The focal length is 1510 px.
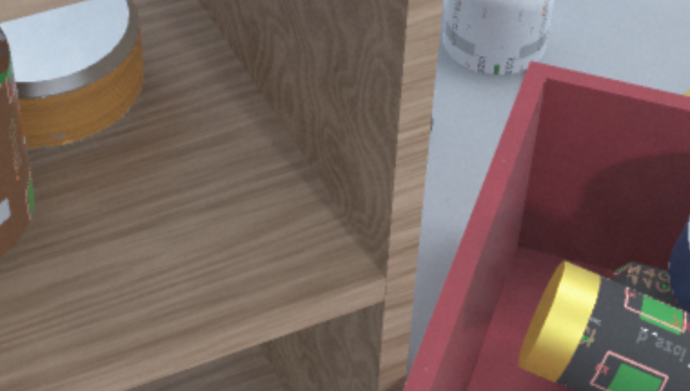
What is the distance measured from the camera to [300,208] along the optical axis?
57.8cm

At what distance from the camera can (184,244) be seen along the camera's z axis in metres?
0.562

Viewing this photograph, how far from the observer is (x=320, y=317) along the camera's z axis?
55.1 centimetres

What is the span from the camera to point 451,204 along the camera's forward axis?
84.0cm
